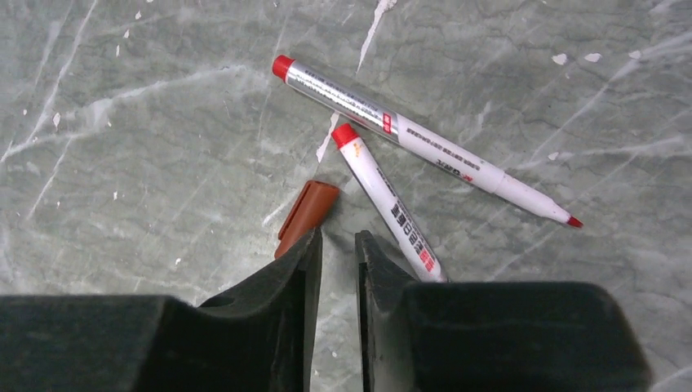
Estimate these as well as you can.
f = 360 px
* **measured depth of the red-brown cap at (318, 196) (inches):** 6
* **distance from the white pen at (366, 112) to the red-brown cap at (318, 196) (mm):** 40
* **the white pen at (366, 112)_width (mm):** 10
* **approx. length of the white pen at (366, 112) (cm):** 13
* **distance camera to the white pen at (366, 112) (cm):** 14
